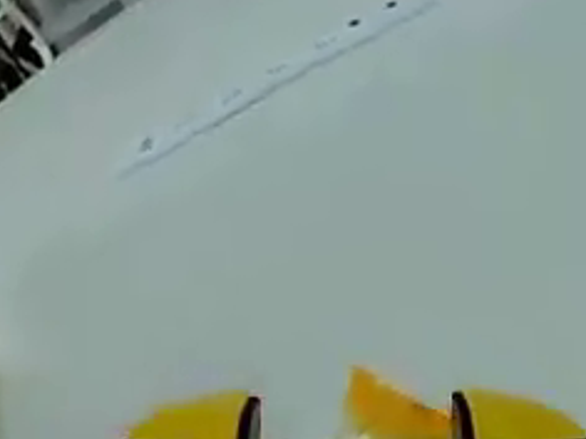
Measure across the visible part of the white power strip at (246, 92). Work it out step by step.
Physical size ≈ 26.6 cm
Endpoints: (130, 157), (411, 2)
Size in the image = √((411 - 130)² + (157 - 2)²) = 321 px
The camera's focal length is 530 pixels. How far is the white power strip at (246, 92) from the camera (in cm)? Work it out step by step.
Distance from the camera = focal length × physical size / size in the image = 530 × 26.6 / 321 = 43.9 cm
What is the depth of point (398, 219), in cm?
24.6
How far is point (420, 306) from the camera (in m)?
0.206
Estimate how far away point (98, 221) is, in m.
0.365
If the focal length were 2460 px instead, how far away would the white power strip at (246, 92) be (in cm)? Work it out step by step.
Distance from the camera = focal length × physical size / size in the image = 2460 × 26.6 / 321 = 203.9 cm
